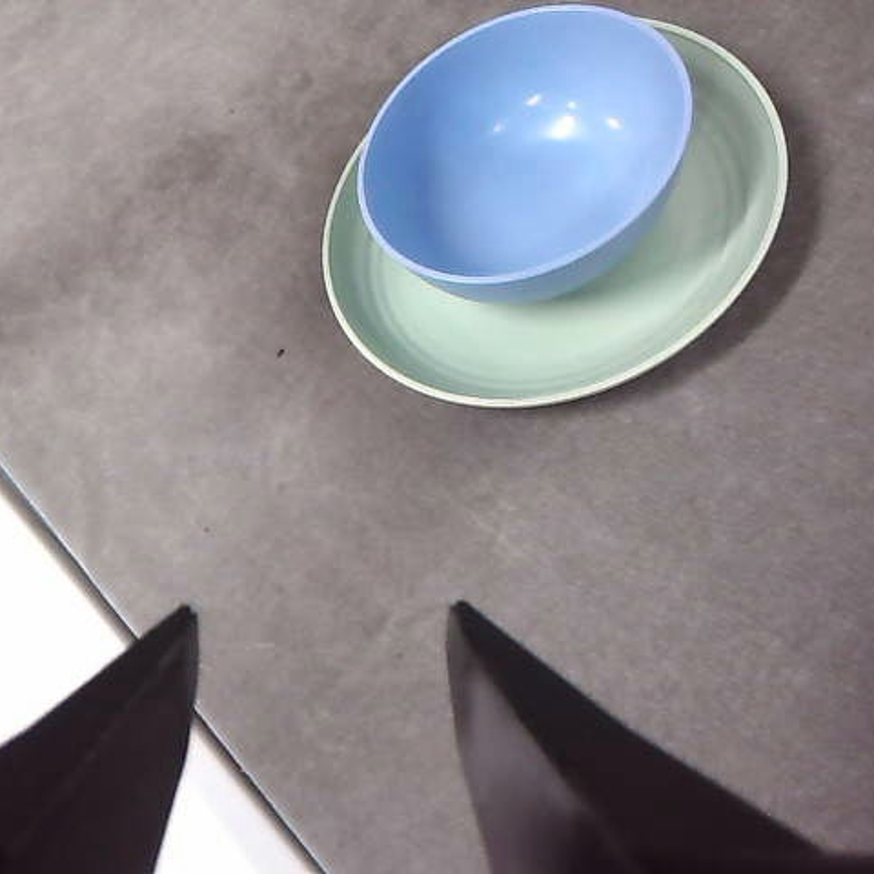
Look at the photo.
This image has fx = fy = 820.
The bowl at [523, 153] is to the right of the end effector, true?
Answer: Yep
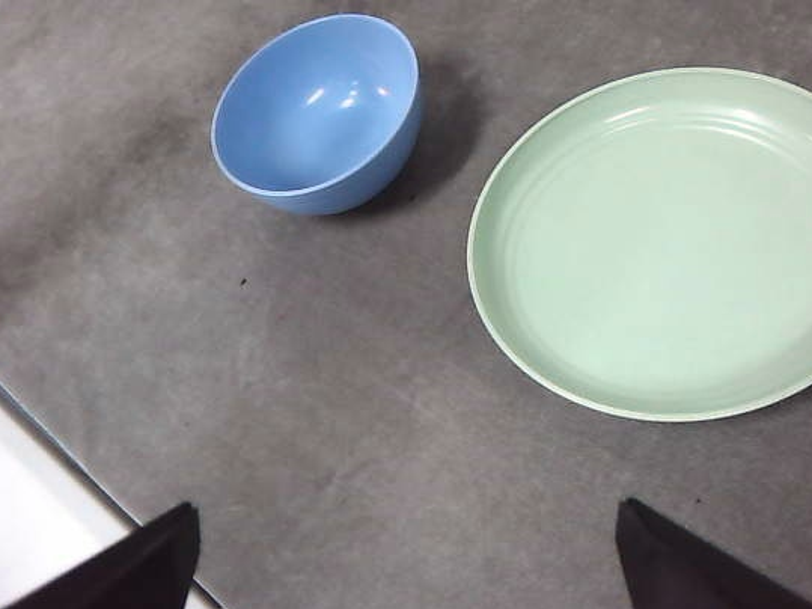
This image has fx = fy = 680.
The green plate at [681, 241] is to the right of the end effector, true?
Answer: Yep
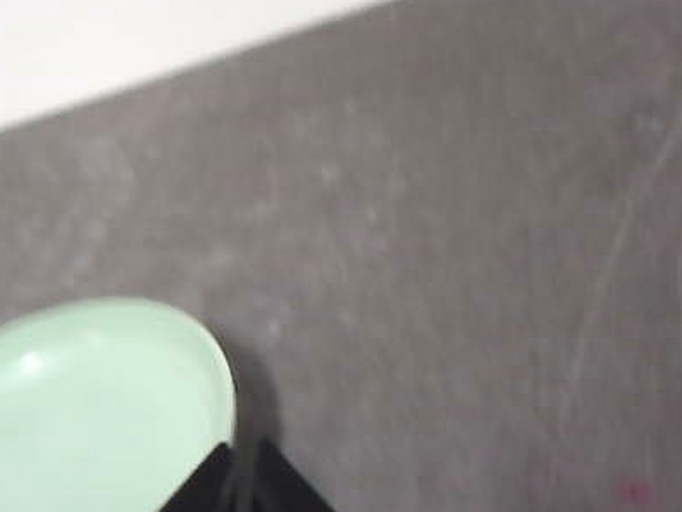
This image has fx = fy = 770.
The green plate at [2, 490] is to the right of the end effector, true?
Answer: Nope
